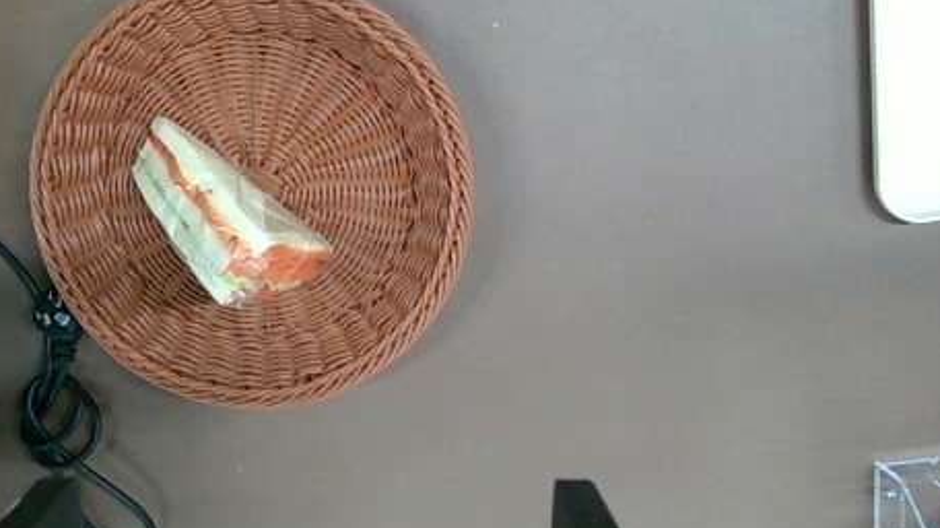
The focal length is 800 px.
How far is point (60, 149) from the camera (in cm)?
52.8
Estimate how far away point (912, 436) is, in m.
0.622
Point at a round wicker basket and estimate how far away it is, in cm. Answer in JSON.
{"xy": [275, 64], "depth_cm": 55.1}
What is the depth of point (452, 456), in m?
0.622
